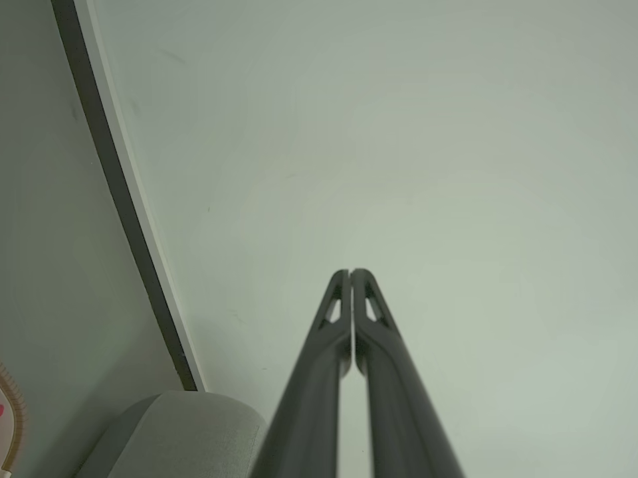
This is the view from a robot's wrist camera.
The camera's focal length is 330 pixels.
[INFO] depth reading for the surface at (125, 109) (centimetres): 61.7
[INFO] depth to the surface at (575, 209) (centimetres): 60.1
[INFO] depth of the surface at (544, 144) (centimetres): 55.9
[INFO] camera range to the surface at (107, 50) (centimetres): 57.5
[INFO] lens-to-surface at (17, 150) distance (centimetres): 50.0
[INFO] line length the surface at (544, 144) to the surface at (575, 209) (centimetres): 15.8
[INFO] distance from camera to the surface at (13, 258) (centimetres): 49.5
[INFO] Euclidean distance the surface at (17, 150) to the surface at (220, 201) (centimetres): 31.2
